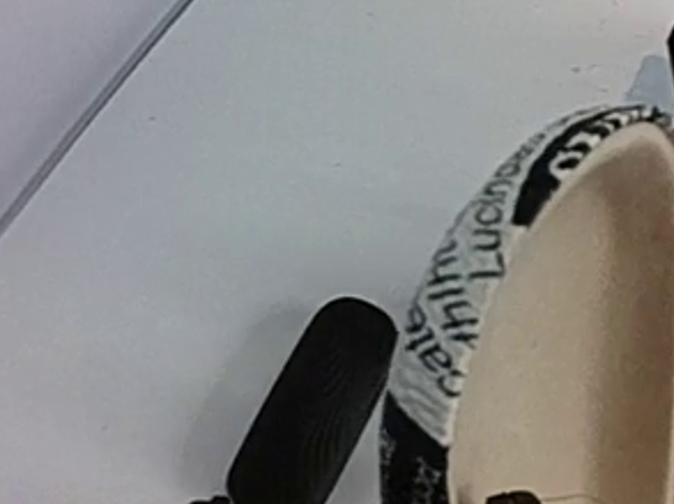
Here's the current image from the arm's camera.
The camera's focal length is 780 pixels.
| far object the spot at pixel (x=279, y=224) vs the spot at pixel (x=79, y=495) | The spot at pixel (x=279, y=224). |
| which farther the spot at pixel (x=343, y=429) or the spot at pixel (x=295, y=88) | The spot at pixel (x=295, y=88). |
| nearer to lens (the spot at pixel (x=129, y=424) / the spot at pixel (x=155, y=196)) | The spot at pixel (x=129, y=424). |
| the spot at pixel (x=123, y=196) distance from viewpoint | 646 mm. |
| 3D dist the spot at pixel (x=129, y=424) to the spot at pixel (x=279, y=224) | 191 mm. |
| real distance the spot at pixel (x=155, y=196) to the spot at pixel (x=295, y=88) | 160 mm. |
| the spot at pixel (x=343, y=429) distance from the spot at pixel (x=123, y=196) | 294 mm. |
